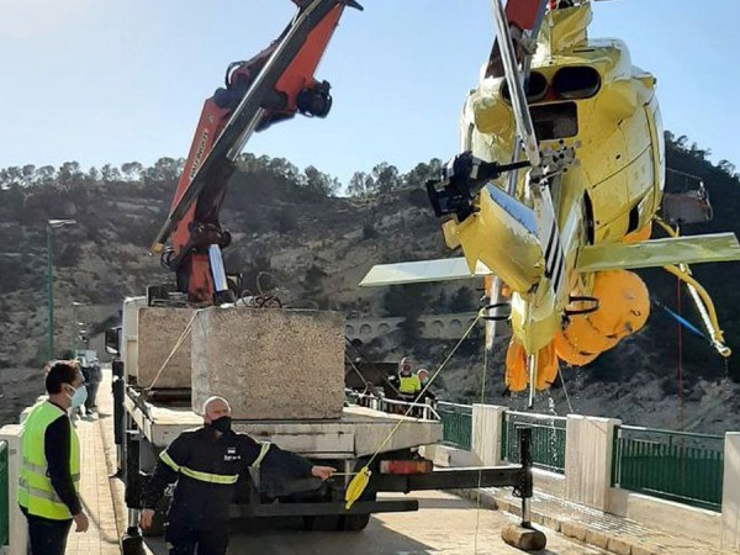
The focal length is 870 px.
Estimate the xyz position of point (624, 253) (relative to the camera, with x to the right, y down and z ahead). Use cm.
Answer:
(299, -28, 1036)

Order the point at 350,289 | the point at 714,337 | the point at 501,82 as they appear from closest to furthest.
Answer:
the point at 501,82 < the point at 714,337 < the point at 350,289

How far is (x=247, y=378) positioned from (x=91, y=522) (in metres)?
3.55

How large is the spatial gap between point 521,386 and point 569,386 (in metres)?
44.1

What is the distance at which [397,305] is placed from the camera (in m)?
67.7

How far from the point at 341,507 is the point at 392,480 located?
1.58ft

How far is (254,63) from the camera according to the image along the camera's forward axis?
1749 cm

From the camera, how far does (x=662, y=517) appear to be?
9.34 meters

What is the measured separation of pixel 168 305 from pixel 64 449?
19.2ft

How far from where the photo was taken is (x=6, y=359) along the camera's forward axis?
64.1 m

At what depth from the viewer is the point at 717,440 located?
9.25 metres

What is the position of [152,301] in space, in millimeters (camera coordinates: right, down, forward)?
(-2869, 317, 11359)

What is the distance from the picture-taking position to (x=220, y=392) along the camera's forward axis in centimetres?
674

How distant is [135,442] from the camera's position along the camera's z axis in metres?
6.91

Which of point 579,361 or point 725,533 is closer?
point 725,533

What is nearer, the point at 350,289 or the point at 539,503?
the point at 539,503

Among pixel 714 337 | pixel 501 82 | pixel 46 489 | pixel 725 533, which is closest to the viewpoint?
pixel 46 489

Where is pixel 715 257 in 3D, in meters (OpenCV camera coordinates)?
(3.60, -0.21, 9.21)

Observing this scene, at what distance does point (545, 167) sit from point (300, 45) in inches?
336

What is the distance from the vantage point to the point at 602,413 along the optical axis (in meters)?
51.8

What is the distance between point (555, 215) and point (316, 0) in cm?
823

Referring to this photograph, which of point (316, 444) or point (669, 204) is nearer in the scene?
point (316, 444)

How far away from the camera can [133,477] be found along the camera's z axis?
6.73 meters
